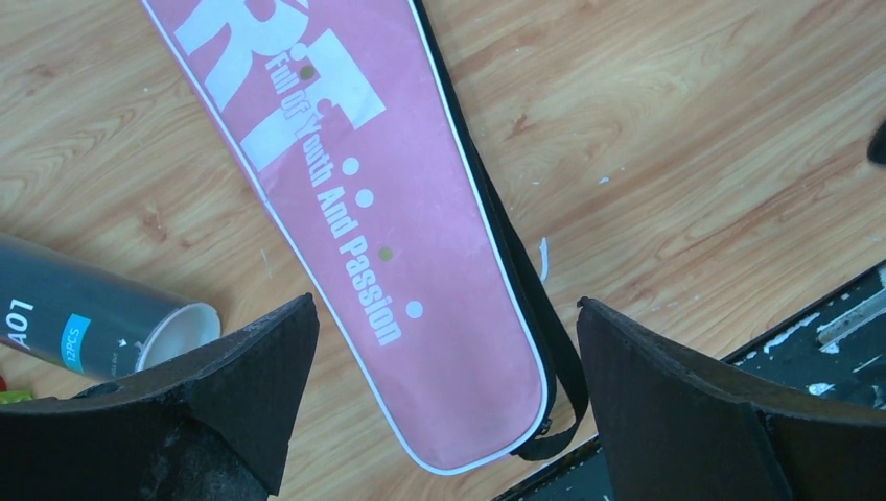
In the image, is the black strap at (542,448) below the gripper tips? Yes.
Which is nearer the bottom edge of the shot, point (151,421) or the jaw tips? Point (151,421) is closer to the bottom edge than the jaw tips.
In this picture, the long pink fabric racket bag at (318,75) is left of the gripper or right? Going by the photo, left.
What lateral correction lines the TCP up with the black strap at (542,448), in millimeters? Looks like 53 millimeters right.
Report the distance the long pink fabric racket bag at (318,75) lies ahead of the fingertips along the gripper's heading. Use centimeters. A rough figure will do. 21 centimeters in the pointing direction.
